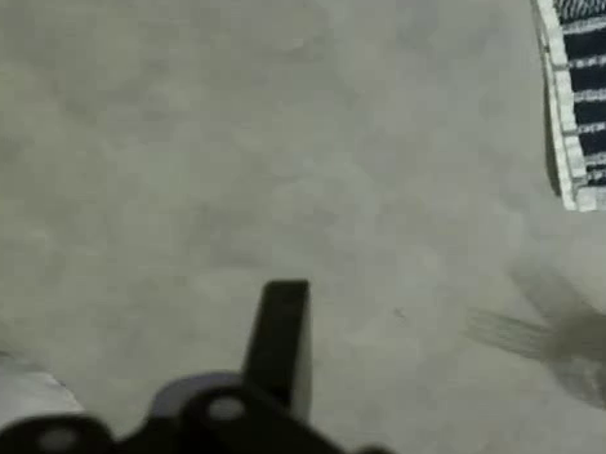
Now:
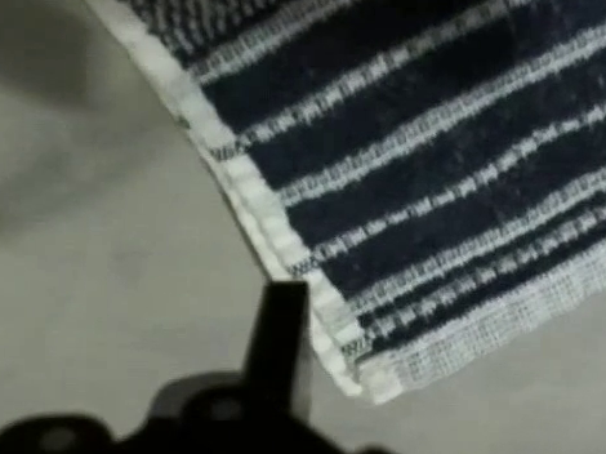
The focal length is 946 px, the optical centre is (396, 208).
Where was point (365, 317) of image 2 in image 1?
[589, 167]
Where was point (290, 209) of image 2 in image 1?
[576, 103]
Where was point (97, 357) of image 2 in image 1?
[452, 150]
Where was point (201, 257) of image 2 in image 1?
[522, 115]
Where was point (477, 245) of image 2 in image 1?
out of view
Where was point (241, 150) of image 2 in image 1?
[567, 68]
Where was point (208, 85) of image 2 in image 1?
[566, 35]
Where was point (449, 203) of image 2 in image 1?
out of view
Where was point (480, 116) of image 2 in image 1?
out of view
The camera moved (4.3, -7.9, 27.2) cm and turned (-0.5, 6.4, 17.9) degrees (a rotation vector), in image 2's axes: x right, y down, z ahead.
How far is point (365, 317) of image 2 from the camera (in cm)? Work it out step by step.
Match in image 1: (589, 167)
Lens distortion: small
Without the rotation = (589, 167) rotated by (0.5, -6.4, -17.9) degrees = (460, 119)
Disparity in y = 119 − 317 = -198 px
Pixels from centre = 119 − 208 = -89 px
Depth = (focal length × move down − pixels from centre × move ahead) ÷ disparity = (946 × (-7.9) − (-89) × 27.2) ÷ (-198) = (-7473.4 − (-2420.8)) ÷ (-198) = -5052.6 ÷ (-198) = 25.5 cm
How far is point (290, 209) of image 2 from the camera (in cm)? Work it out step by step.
Match in image 1: (576, 103)
Lens distortion: small
Without the rotation = (576, 103) rotated by (0.5, -6.4, -17.9) degrees = (429, 63)
Disparity in y = 63 − 209 = -146 px
Pixels from centre = 63 − 208 = -145 px
Depth = (focal length × move down − pixels from centre × move ahead) ÷ disparity = (946 × (-7.9) − (-145) × 27.2) ÷ (-146) = (-7473.4 − (-3944)) ÷ (-146) = -3529.4 ÷ (-146) = 24.2 cm
